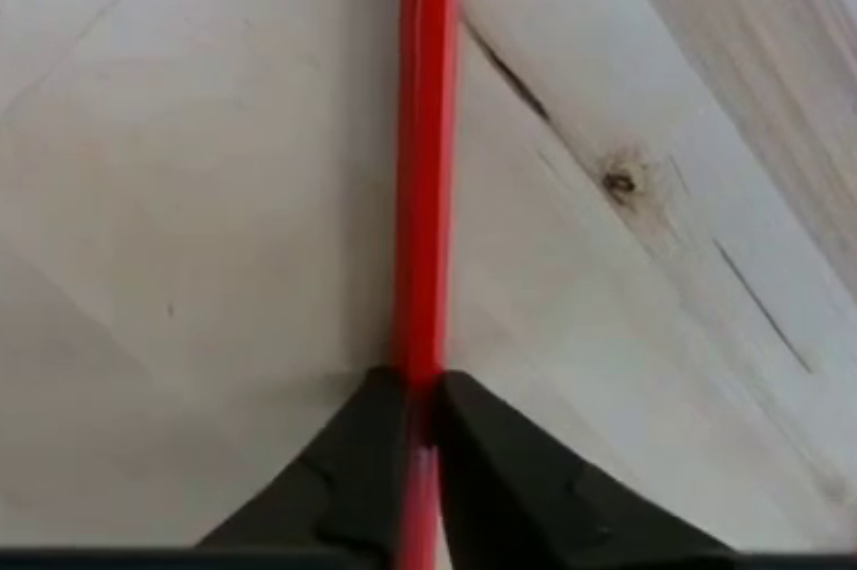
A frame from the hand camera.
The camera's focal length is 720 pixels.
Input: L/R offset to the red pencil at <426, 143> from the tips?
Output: 0.2 centimetres to the left
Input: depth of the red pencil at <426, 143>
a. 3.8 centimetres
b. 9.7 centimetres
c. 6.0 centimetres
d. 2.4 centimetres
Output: b. 9.7 centimetres
